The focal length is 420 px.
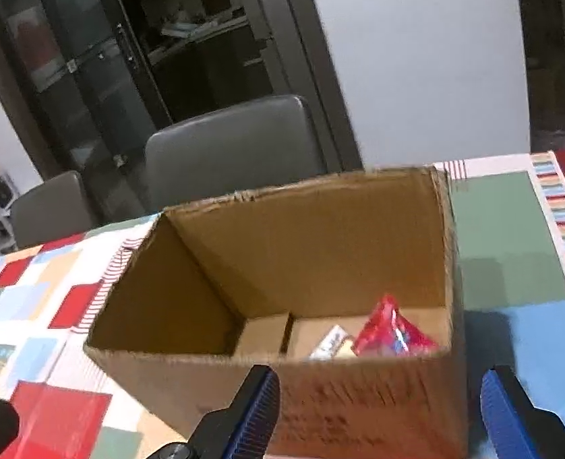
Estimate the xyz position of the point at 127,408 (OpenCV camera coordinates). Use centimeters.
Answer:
(-18.0, 18.7, 40.5)

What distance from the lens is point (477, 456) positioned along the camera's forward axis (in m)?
0.24

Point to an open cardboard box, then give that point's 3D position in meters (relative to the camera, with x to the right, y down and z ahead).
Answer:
[361,410], at (0.038, 0.093, 0.197)

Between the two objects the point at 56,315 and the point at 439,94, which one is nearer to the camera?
the point at 56,315

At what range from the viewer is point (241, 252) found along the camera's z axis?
0.36m

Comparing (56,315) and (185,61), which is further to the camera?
(185,61)

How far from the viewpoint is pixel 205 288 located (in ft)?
1.29

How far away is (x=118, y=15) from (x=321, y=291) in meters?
1.53

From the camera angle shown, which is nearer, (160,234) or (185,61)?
(160,234)

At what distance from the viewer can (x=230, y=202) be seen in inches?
12.86

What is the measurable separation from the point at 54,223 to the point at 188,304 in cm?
73.6

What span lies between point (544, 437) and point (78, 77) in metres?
2.00

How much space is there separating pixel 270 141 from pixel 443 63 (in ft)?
2.55

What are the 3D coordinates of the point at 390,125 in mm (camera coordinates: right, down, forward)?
(349, -355, 1334)

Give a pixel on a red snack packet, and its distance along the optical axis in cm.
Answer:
(393,332), 27.8 cm

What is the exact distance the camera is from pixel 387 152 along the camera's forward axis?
4.609 feet

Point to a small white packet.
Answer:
[331, 344]

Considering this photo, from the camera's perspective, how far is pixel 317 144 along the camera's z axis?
651mm

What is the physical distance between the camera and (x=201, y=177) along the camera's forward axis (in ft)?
2.46

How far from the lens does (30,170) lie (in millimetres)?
1900
